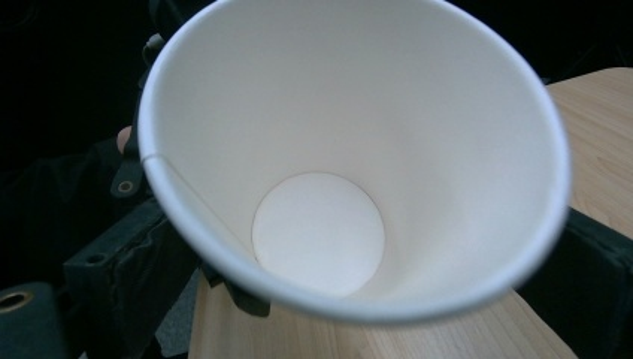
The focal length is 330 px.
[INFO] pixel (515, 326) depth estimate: 22 centimetres
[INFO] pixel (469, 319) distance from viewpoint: 23 centimetres
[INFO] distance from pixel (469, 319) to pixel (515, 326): 3 centimetres
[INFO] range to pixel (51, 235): 28 centimetres
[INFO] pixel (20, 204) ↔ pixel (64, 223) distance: 4 centimetres
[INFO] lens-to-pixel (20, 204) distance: 28 centimetres
